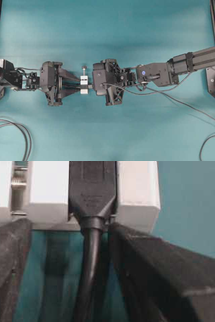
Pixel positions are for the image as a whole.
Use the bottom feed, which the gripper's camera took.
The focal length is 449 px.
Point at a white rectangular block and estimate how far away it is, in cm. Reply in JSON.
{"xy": [135, 187], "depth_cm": 14.7}
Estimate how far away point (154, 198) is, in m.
0.145
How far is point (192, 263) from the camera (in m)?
0.097
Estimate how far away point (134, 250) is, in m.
0.119
